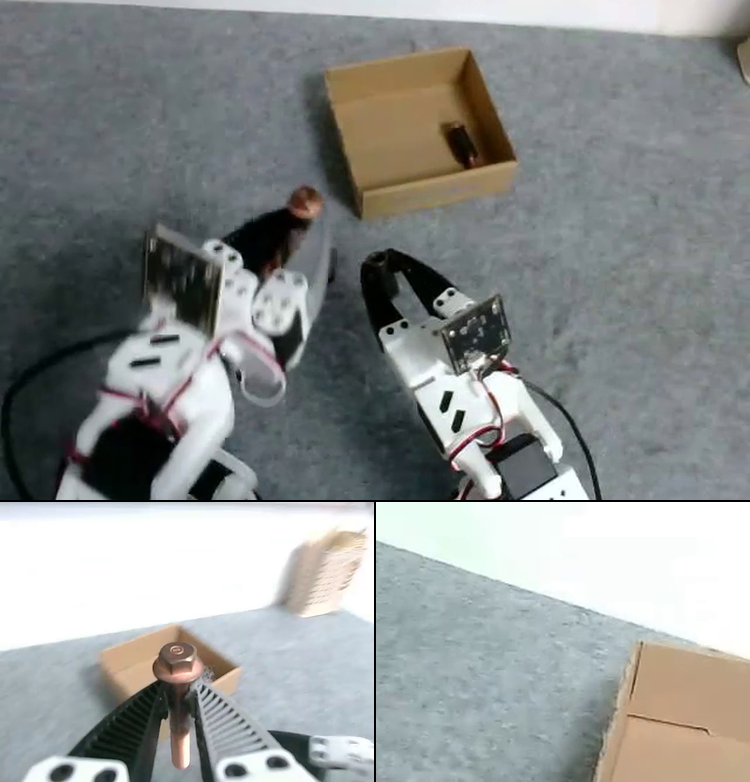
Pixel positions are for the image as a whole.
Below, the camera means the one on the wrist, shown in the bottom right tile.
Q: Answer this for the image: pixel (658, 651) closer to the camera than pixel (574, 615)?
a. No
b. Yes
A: b
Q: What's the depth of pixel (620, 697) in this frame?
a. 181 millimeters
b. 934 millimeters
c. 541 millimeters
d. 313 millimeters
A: d
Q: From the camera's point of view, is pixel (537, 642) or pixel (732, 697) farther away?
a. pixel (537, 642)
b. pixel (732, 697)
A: a
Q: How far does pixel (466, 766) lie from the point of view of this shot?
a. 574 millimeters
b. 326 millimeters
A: b
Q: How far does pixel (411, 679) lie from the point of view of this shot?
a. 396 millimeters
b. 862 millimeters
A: a
